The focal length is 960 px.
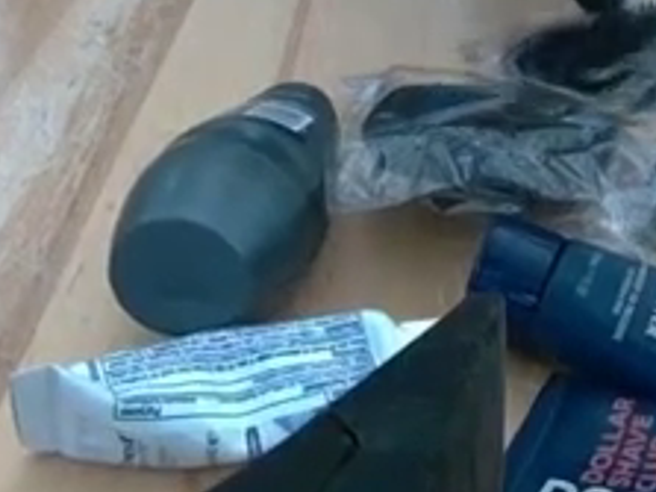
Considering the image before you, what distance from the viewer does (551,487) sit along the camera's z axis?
201mm

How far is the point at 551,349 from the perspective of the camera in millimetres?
225

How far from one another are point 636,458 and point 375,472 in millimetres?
147

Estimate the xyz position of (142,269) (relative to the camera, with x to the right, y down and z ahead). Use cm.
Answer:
(-3.8, 0.5, 22.3)

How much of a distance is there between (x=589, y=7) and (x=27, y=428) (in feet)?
0.849

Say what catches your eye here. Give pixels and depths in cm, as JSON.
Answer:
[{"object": "white tube", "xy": [216, 387], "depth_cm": 21.3}, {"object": "dark blue sachets", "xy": [651, 413], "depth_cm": 20.7}]

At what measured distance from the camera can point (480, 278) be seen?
230 mm

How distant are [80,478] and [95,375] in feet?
0.087

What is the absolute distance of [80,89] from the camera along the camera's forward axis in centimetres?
35.1

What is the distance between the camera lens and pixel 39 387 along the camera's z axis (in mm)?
203

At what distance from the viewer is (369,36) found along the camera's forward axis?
379mm

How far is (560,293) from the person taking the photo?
22.2 centimetres

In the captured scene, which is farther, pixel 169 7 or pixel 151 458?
pixel 169 7

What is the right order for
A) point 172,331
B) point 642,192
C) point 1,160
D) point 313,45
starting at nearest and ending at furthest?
point 172,331
point 642,192
point 1,160
point 313,45

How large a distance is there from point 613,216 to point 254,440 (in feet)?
0.368

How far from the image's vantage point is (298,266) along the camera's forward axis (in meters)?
0.246

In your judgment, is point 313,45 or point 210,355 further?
point 313,45

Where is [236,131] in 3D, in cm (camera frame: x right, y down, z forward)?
(-2.2, -2.9, 25.4)
